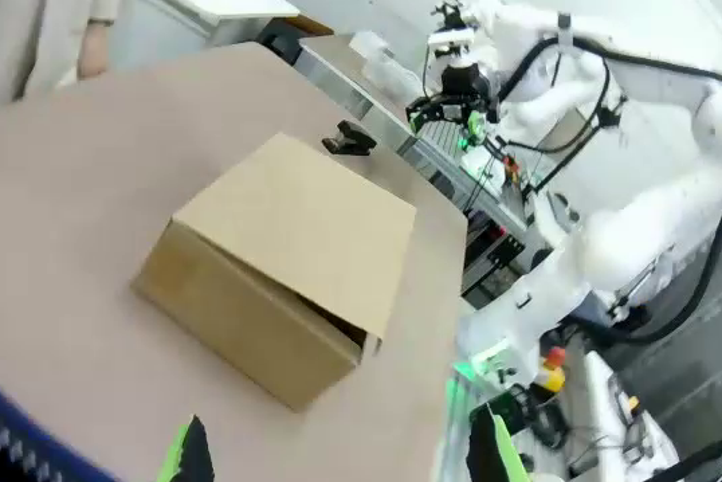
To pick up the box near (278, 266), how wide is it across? ~18.1 centimetres
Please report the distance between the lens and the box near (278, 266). ~35.9 centimetres
